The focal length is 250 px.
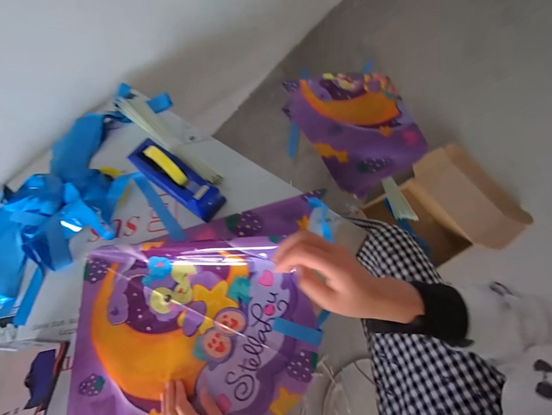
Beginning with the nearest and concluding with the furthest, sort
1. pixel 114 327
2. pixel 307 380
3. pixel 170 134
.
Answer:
pixel 307 380, pixel 114 327, pixel 170 134

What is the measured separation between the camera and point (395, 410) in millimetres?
394

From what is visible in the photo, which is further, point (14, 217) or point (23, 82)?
point (23, 82)

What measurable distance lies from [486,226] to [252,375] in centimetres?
139.7

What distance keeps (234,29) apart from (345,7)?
1195 millimetres

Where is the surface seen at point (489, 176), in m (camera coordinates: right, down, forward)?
(0.950, -0.138, 1.100)

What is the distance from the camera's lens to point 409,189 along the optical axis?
1.113 meters

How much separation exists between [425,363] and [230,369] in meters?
0.331

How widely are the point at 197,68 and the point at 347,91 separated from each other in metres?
0.752

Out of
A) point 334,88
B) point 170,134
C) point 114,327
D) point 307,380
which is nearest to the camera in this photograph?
point 307,380

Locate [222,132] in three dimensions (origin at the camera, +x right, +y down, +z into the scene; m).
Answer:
(-0.262, -0.365, 1.201)

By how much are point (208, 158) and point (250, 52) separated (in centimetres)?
91.3

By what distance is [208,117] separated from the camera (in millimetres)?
1217

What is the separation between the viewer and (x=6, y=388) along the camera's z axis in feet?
1.226

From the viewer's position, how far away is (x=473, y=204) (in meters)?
1.226

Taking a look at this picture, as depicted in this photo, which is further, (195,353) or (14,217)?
(14,217)

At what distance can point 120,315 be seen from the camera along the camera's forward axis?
1.630ft

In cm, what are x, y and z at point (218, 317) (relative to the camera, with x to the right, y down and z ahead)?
(-11.4, 21.8, 48.9)

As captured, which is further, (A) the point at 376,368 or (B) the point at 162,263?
(B) the point at 162,263

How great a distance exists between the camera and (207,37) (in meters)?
1.122

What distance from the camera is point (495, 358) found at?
0.945ft

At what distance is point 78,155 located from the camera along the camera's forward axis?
0.634 m

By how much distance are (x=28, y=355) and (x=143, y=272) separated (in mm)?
201
